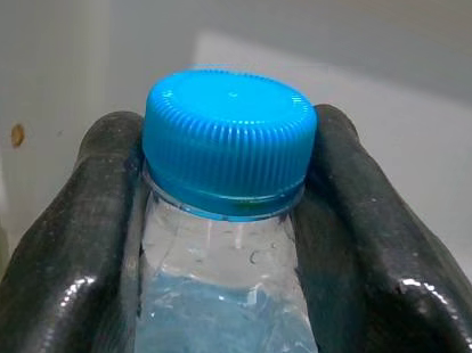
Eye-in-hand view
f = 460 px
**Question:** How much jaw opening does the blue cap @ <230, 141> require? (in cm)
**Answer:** approx. 2.8 centimetres

